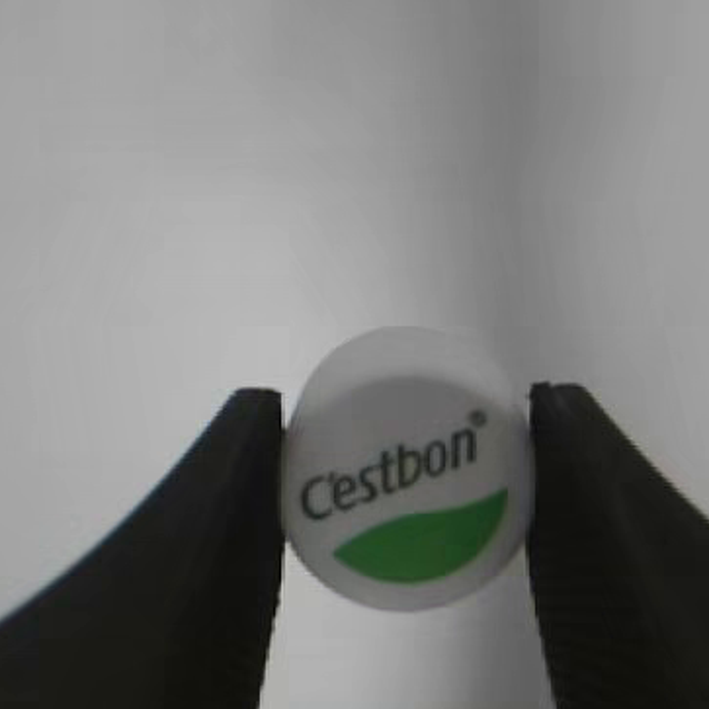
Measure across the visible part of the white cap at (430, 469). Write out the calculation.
Real size ~ 2.8 cm
Endpoints: (282, 469), (532, 469)
Size in pixels = 532 - 282 = 250 px
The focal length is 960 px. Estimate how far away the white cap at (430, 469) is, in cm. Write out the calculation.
Distance from the camera = focal length * real size / size in pixels = 960 * 2.8 / 250 = 10.8 cm
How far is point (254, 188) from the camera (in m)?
0.280
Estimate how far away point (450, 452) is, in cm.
10.3
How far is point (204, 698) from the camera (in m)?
0.077
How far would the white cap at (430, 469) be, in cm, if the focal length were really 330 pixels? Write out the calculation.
Distance from the camera = focal length * real size / size in pixels = 330 * 2.8 / 250 = 3.7 cm
